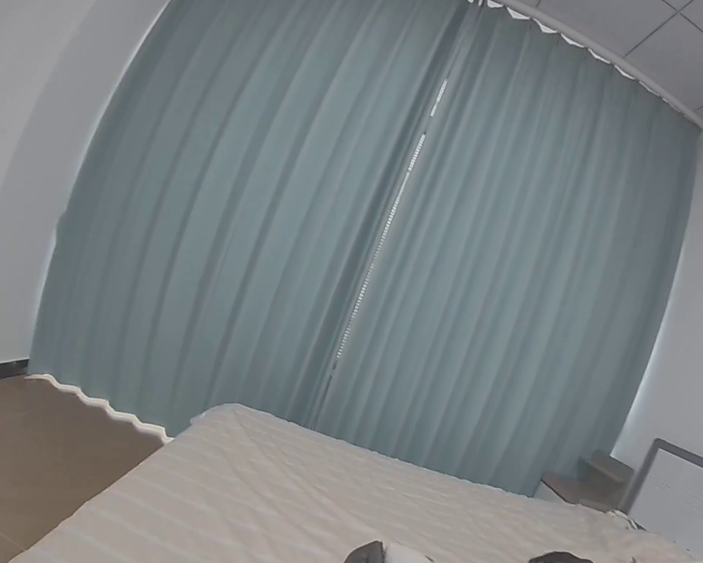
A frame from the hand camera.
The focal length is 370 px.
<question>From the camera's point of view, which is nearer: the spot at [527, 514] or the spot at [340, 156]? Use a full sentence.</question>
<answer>Measured from the camera, the closer of the spot at [527, 514] and the spot at [340, 156] is the spot at [527, 514].</answer>
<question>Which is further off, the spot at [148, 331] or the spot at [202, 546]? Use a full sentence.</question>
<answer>Between the spot at [148, 331] and the spot at [202, 546], the object deeper in the scene is the spot at [148, 331].</answer>
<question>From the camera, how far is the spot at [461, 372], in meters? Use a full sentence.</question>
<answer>From where the picture was taken, the spot at [461, 372] is about 1.69 meters away.</answer>
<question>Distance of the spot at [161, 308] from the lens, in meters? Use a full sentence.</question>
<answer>The distance between the camera and the spot at [161, 308] comes out to 1.75 meters.</answer>
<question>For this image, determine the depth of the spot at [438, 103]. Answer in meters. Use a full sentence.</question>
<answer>From where the picture was taken, the spot at [438, 103] is about 1.81 meters away.</answer>
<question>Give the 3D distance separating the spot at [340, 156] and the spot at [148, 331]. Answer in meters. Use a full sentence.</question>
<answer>Measured point to point, the spot at [340, 156] and the spot at [148, 331] are 1.27 meters apart.</answer>
